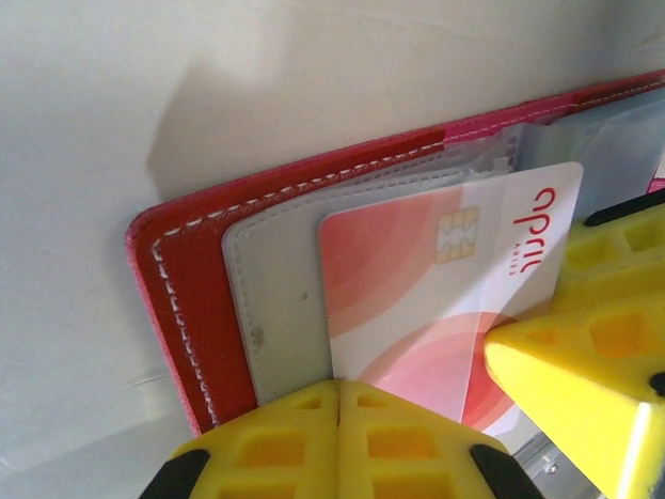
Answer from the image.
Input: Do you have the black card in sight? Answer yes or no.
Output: No.
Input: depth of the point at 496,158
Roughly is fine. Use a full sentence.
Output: Judging by eye, the point at 496,158 is 9cm from the camera.
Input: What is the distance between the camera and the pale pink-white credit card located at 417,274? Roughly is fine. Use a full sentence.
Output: The range from the camera to the pale pink-white credit card located at 417,274 is 8cm.
